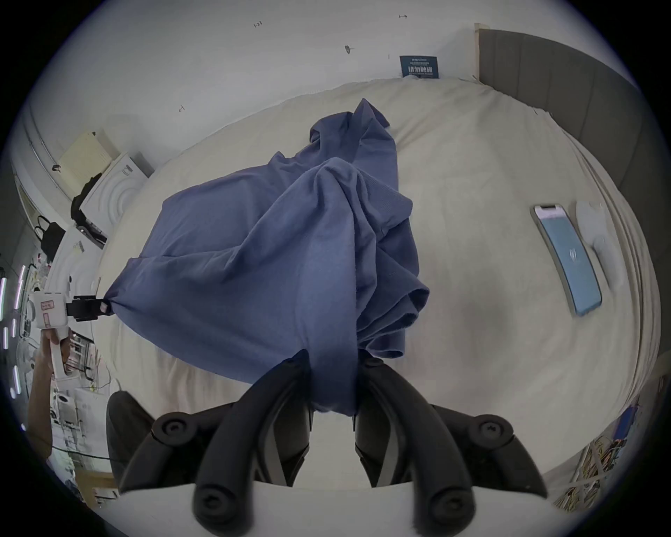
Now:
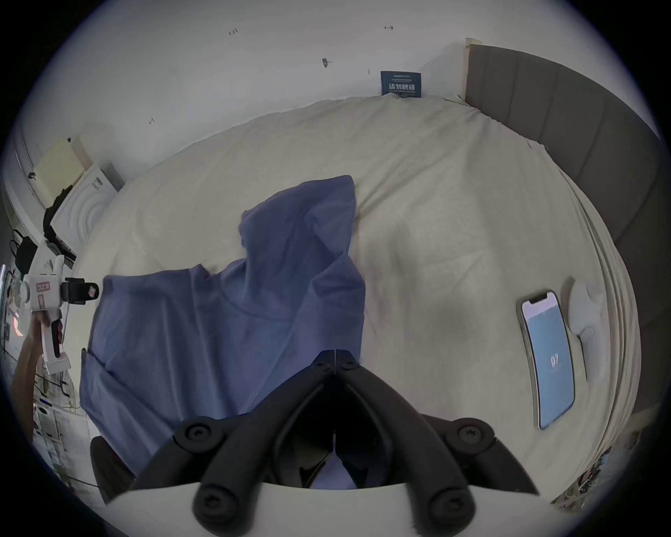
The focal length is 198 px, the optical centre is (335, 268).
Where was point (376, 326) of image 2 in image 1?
[420, 212]
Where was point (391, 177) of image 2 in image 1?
[419, 128]
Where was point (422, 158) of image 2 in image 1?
[442, 117]
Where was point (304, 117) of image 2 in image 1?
[336, 95]
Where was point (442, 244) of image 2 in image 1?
[463, 166]
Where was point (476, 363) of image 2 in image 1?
[504, 242]
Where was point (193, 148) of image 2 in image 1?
[229, 129]
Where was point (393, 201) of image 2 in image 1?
[422, 141]
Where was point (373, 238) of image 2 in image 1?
[410, 162]
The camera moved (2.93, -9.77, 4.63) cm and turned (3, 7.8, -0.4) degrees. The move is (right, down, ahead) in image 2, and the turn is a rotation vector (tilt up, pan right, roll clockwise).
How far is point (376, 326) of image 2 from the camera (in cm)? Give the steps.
Same point in image 1: (420, 212)
Lens distortion: too large to triangulate
Estimated depth ≈ 16.0 cm
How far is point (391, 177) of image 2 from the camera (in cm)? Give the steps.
Same point in image 1: (419, 128)
Lens distortion: too large to triangulate
Estimated depth ≈ 24.0 cm
